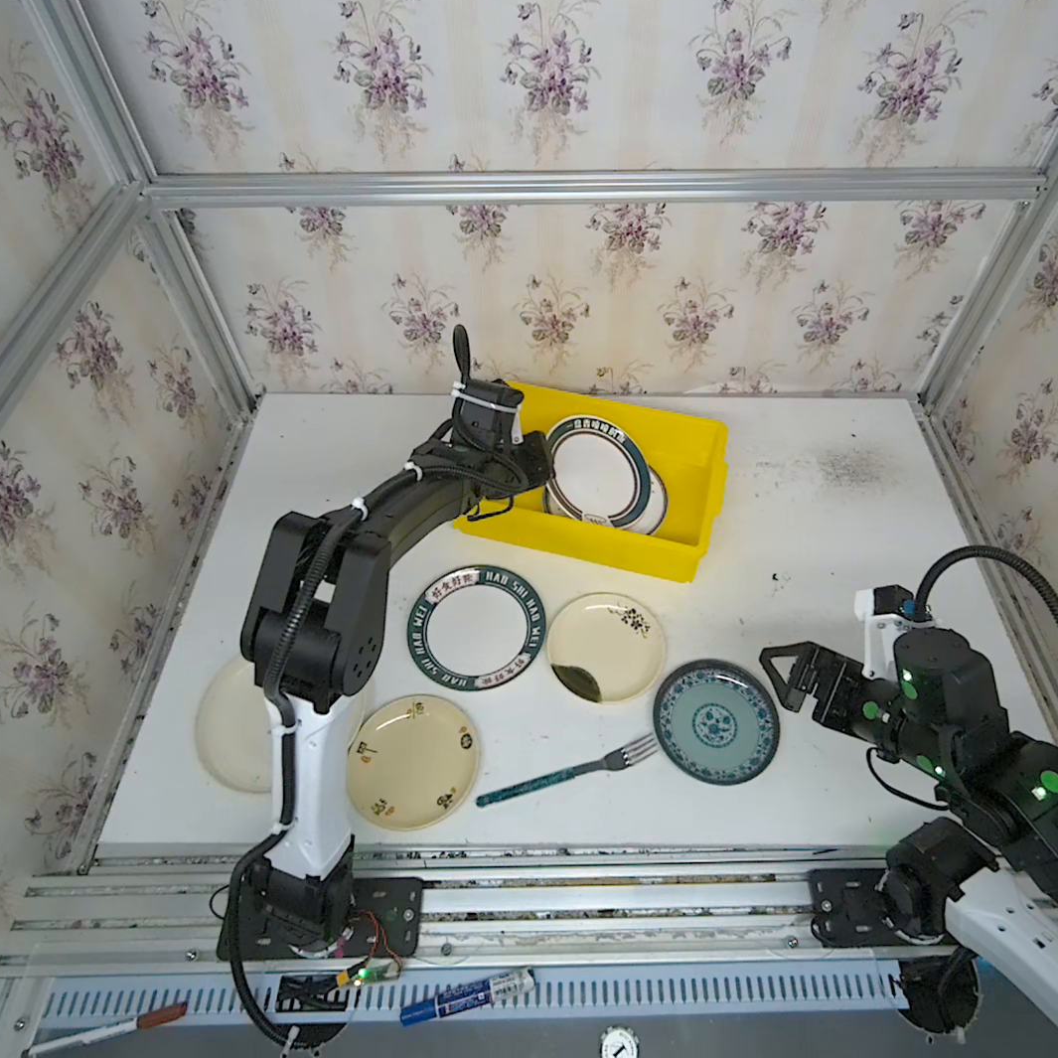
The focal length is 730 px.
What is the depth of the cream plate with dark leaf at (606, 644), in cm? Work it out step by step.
Endpoints: (565, 604), (646, 685)
True span ≈ 14.7 cm
Apparent span = √((646 − 565)² + (685 − 604)²) = 115 px
Depth = focal length × true span / apparent span = 730 × 14.7 / 115 = 93.3 cm
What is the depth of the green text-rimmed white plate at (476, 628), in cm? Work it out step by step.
Endpoints: (429, 674), (522, 581)
True span ≈ 17.1 cm
Apparent span = √((522 − 429)² + (674 − 581)²) = 132 px
Depth = focal length × true span / apparent span = 730 × 17.1 / 132 = 94.6 cm
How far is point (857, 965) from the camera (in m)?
0.722
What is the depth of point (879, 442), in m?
1.198
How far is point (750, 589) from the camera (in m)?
1.020
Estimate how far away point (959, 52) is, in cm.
89.1
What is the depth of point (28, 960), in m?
0.716
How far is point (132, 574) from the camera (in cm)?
96.1
